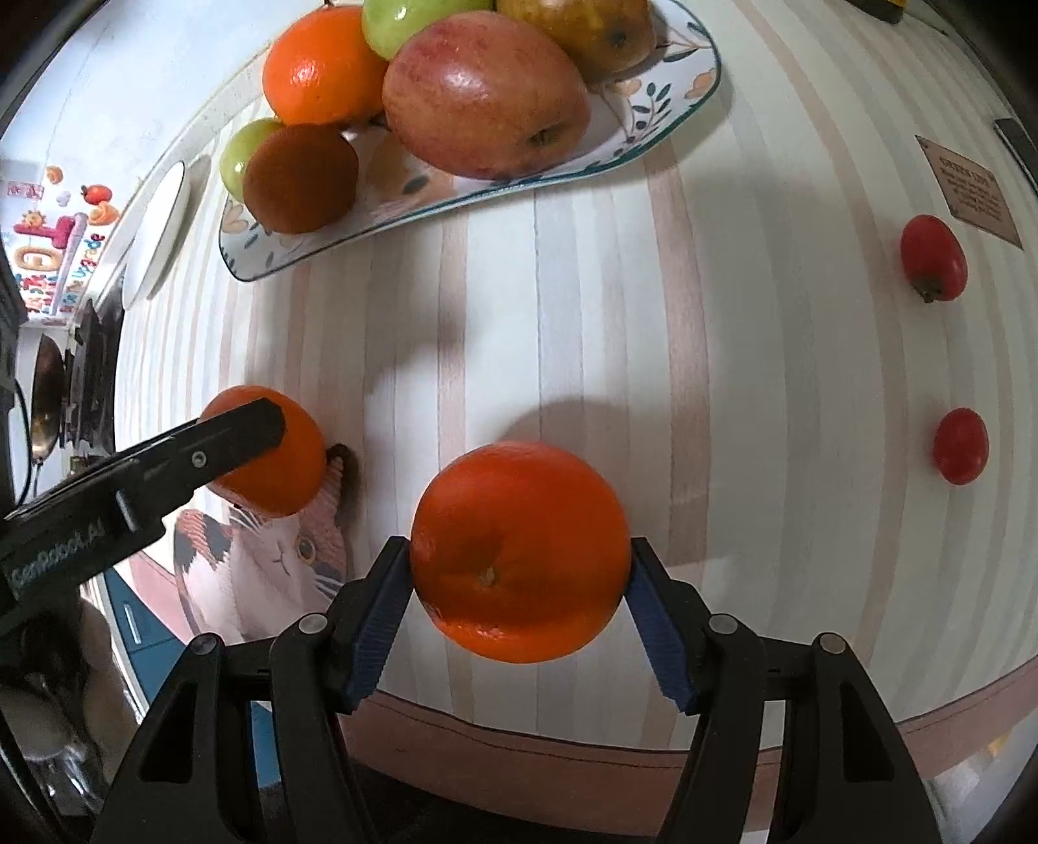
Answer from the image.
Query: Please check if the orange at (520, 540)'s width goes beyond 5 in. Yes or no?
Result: No
